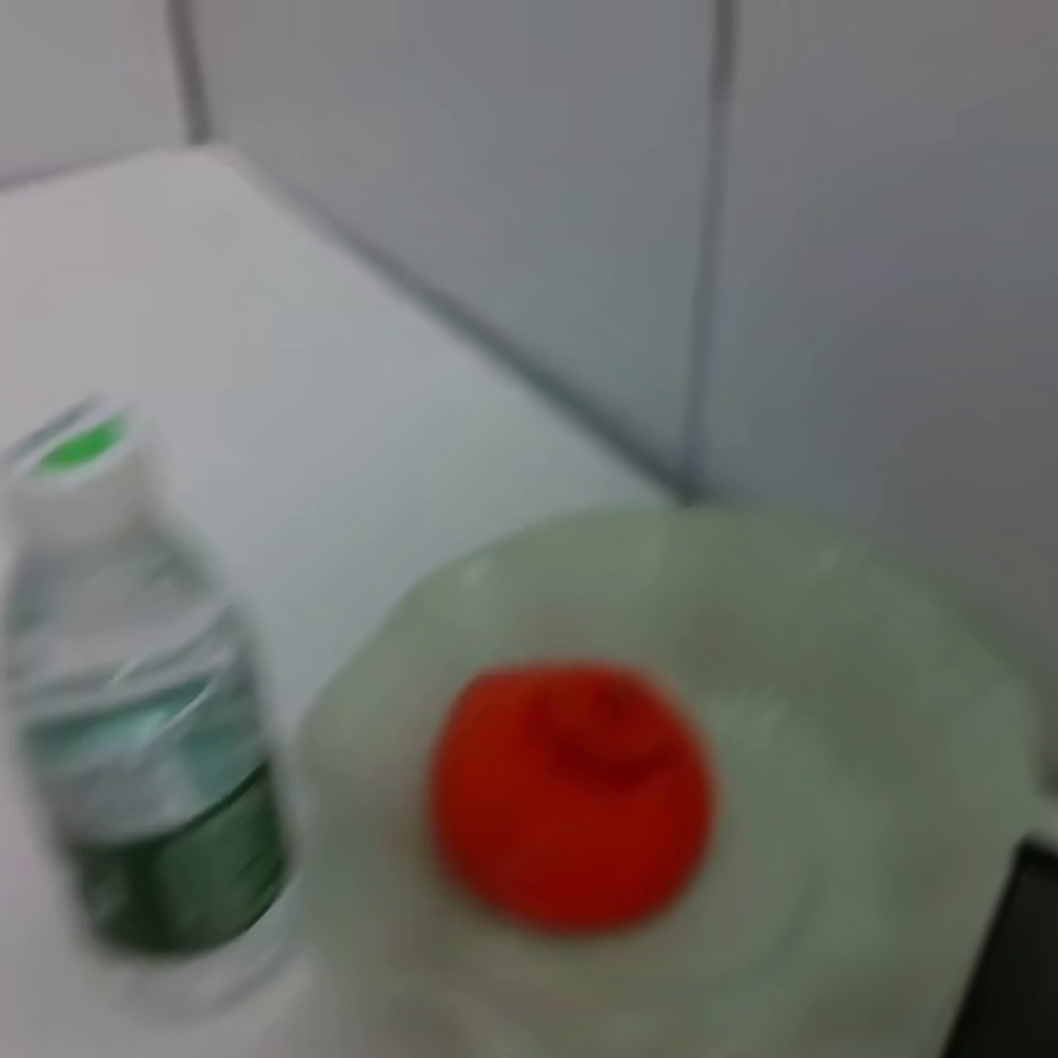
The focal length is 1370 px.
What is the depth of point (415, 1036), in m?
0.386
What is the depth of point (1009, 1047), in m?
0.288
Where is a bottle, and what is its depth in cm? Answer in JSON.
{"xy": [137, 726], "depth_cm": 31.8}
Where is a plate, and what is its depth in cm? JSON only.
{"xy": [875, 748], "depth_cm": 45.3}
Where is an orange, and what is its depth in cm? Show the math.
Location: (574, 791)
Edge pixels: (431, 798), (710, 798)
Size in the image = 710 − 431 = 279 px
Actual size ≈ 8.1 cm
Depth = focal length × actual size ÷ size in the image = 1370 × 8.1 ÷ 279 = 39.8 cm
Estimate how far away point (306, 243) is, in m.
0.703
